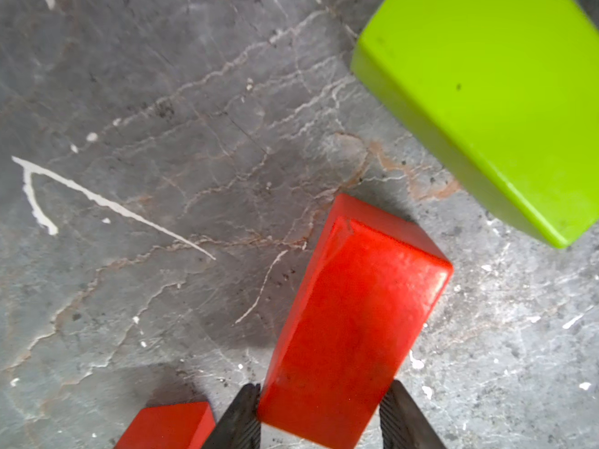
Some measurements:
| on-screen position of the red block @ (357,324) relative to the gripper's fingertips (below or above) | Above. |
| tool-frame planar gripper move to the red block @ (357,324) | Right by 1 cm, up by 4 cm. |
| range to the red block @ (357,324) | 8 cm. |
